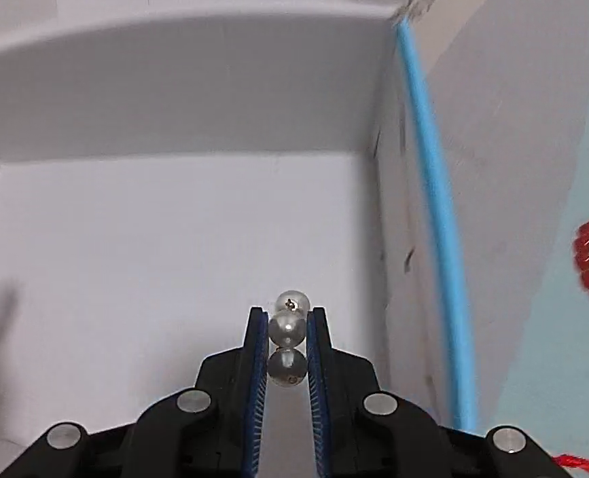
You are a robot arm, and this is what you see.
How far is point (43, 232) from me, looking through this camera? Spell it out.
twenty-eight centimetres
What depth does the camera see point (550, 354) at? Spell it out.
twenty-three centimetres
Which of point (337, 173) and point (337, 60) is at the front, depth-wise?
point (337, 60)
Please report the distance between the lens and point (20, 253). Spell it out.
twenty-seven centimetres
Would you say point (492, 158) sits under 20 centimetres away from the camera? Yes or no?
no
